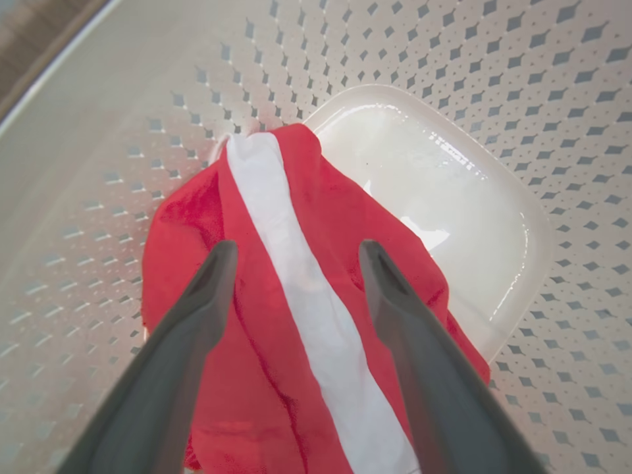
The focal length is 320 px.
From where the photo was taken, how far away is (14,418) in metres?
0.118

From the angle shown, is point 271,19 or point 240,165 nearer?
point 271,19

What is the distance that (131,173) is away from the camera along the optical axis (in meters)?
0.133

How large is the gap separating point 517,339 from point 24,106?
9.39 inches

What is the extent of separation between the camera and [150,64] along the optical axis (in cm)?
10.6

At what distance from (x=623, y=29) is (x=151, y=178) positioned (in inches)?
7.72

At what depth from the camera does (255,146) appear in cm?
16.2

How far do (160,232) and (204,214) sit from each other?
0.023 metres

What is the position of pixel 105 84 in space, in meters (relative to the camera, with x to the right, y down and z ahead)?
(-0.067, -0.049, 0.097)

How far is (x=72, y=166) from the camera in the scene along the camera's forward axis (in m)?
0.107

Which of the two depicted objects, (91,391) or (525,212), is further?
(525,212)

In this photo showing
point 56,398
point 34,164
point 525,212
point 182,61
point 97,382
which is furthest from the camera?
point 525,212

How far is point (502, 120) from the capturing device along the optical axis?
17.5cm

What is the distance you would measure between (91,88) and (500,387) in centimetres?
22.6

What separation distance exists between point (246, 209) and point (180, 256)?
39 millimetres

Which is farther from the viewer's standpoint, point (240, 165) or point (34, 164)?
point (240, 165)

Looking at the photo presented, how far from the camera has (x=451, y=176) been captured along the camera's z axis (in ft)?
0.673

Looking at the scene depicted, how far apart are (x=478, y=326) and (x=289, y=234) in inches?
5.24

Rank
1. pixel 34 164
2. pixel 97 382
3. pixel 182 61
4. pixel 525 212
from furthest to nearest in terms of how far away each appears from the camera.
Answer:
pixel 525 212, pixel 97 382, pixel 182 61, pixel 34 164

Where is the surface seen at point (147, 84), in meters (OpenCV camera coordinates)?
(-0.060, -0.055, 0.111)

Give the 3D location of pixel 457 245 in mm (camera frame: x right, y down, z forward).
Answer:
(90, 5, 205)

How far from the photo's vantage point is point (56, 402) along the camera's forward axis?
0.136 metres

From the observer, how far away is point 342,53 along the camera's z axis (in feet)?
0.563
